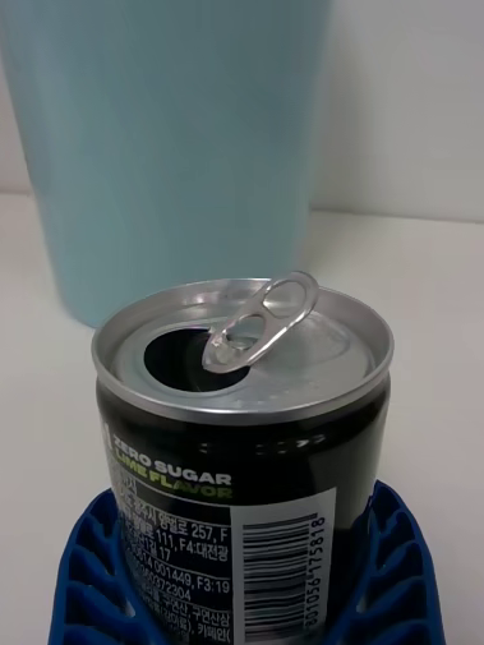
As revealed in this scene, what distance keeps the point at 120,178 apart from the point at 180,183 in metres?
0.025

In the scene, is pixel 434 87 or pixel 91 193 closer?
pixel 91 193

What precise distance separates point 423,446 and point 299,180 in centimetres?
13.5

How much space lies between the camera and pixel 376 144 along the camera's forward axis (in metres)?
0.375

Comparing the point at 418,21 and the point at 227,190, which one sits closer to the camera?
the point at 227,190

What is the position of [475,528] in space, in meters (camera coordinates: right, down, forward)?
(0.084, 0.074, 0.180)

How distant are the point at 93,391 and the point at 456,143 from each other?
0.311 meters

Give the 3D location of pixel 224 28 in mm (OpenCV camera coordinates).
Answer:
(-6, -106, 179)

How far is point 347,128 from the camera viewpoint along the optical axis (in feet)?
1.212

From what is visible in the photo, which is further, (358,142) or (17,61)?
(358,142)

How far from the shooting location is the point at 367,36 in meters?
0.334

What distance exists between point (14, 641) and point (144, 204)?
160mm

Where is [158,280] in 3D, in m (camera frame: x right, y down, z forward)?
(-0.038, -0.020, 0.234)

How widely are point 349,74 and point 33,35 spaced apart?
23.4 centimetres

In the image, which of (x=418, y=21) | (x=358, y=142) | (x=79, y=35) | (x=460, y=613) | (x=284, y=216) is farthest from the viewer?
(x=358, y=142)

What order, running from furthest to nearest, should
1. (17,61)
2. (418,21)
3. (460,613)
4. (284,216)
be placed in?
(418,21) → (284,216) → (17,61) → (460,613)

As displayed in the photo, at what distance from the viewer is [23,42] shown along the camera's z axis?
0.619ft

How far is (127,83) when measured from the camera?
185 mm

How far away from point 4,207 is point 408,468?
36.0 centimetres

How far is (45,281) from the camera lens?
310 millimetres

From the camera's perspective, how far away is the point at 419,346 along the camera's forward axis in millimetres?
267

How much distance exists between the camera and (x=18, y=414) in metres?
0.219

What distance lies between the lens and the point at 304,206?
0.264 meters
